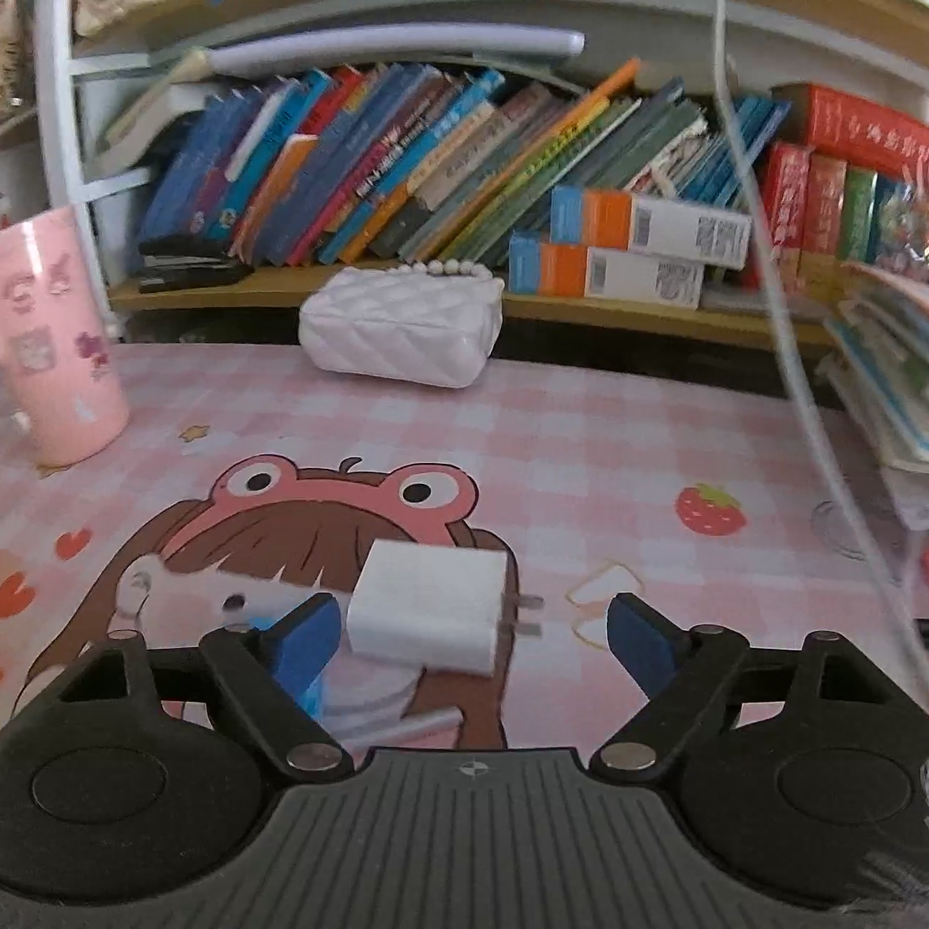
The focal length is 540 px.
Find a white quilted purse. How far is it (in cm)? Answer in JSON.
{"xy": [419, 324], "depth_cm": 30.8}
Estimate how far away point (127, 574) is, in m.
0.214
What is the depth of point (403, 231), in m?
0.439
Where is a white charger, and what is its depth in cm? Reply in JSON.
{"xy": [424, 604], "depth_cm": 17.6}
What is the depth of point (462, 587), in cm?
18.1
